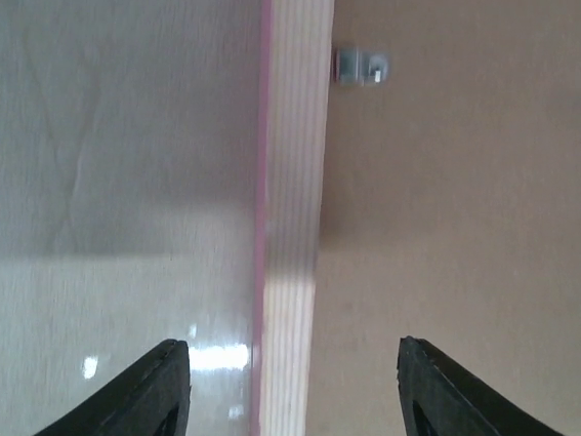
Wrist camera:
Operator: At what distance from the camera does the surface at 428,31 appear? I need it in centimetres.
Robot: 11.0
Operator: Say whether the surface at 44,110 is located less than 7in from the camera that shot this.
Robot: Yes.
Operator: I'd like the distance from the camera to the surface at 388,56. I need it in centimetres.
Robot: 11.0
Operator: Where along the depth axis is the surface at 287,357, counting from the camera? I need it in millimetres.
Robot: 120
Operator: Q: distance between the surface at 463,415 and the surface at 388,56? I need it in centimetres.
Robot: 8.9
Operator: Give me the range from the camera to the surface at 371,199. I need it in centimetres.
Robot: 11.9
